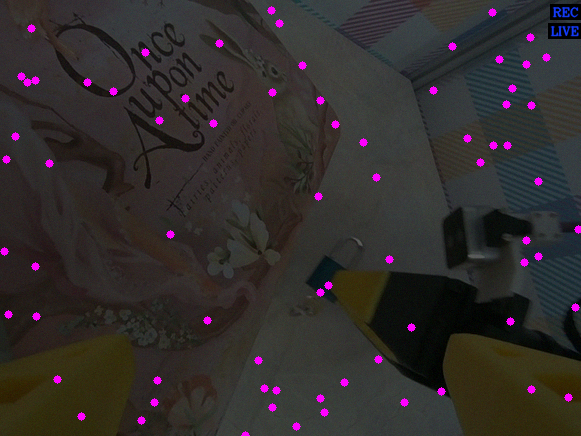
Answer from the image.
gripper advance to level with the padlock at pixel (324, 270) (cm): 14.5
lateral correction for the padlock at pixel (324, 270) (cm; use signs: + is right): 2.7
